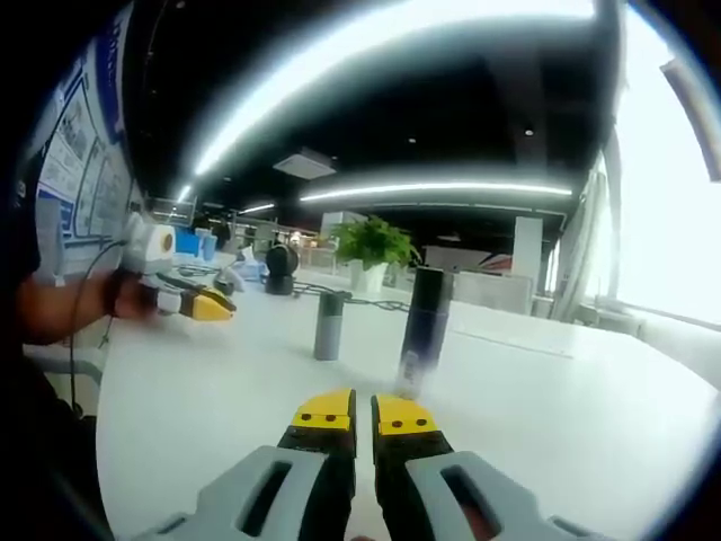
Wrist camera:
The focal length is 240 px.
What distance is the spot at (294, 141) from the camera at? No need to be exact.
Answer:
314 cm
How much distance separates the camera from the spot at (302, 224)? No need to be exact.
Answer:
501 cm
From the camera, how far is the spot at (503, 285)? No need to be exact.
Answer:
126 cm
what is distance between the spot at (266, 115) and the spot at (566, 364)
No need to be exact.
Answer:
357 cm
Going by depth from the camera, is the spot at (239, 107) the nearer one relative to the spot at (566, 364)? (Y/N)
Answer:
N
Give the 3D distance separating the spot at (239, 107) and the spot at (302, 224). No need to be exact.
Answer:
311 cm
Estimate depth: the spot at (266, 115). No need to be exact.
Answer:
242 cm
